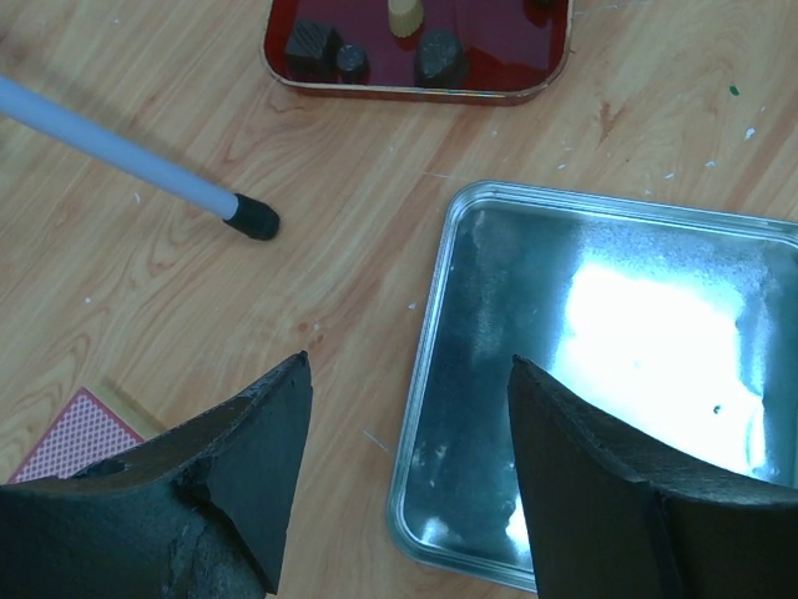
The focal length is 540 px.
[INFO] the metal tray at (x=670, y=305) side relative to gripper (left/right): right
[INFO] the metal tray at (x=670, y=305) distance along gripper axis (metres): 0.083
